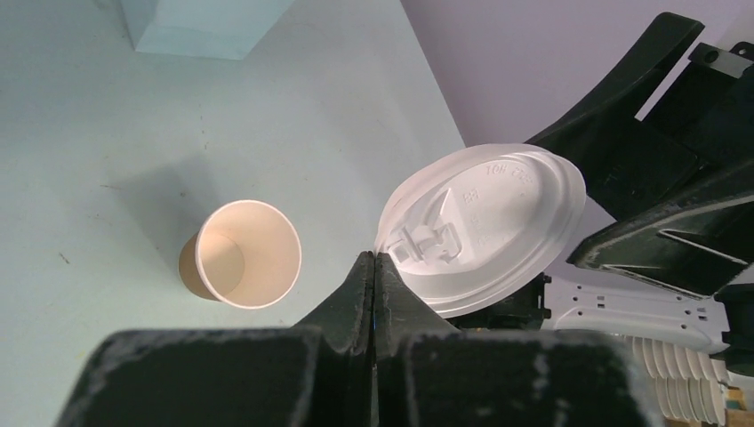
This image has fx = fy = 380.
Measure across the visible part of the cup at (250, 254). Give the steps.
Physical span ≈ 9.1 cm
Endpoints: (191, 238), (299, 268)
Span in pixels = √((299 - 191)² + (268 - 238)²) = 112 px
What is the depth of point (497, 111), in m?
0.759
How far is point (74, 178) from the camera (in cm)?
30.9
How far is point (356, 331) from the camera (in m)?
0.075
